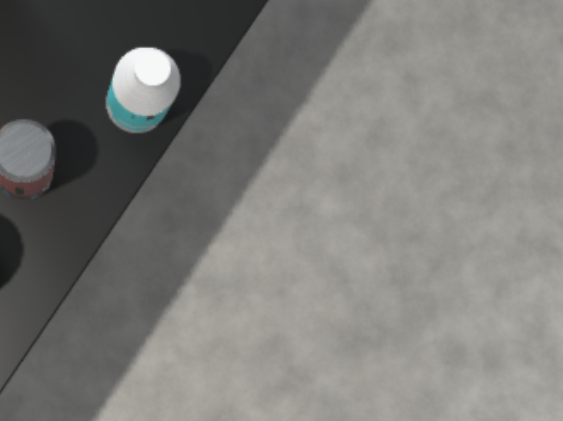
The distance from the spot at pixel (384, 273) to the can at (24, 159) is 0.99 m.
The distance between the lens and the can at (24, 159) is 0.94 m.
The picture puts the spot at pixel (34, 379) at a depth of 1.71 m.
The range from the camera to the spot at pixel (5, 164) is 0.93 m.
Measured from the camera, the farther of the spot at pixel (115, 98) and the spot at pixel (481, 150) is the spot at pixel (481, 150).
